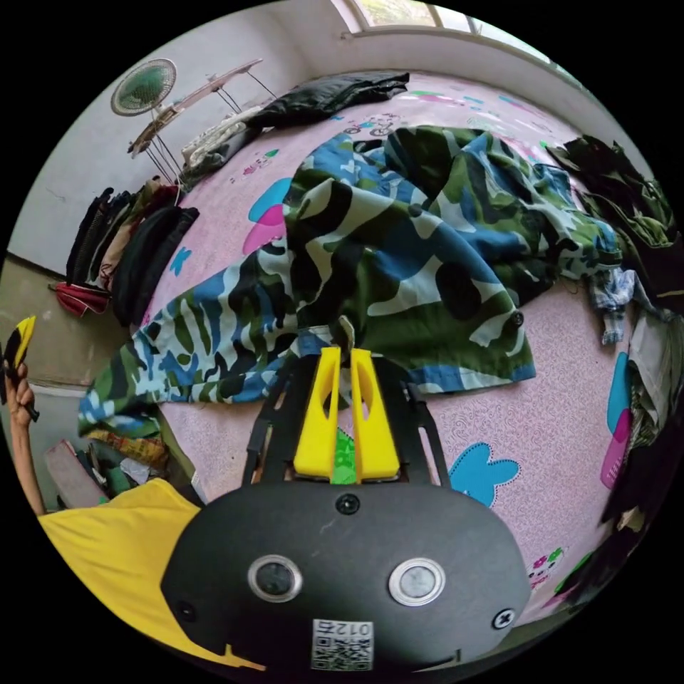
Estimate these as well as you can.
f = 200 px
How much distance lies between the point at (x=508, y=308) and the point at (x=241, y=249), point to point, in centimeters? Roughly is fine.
41 cm
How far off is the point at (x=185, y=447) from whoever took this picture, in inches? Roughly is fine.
10 in
